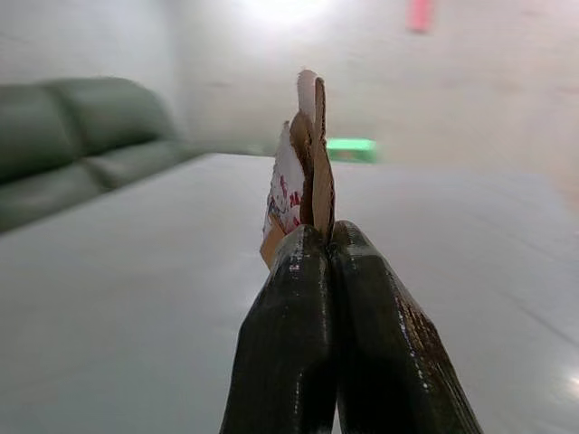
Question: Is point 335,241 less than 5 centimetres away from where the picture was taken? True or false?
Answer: False.

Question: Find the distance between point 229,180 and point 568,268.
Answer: 62.5 centimetres.

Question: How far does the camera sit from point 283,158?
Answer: 14.5 centimetres.

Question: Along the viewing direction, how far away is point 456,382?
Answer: 6.1 centimetres.

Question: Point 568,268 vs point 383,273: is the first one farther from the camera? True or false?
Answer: True.

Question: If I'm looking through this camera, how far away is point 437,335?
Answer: 6.5 centimetres.

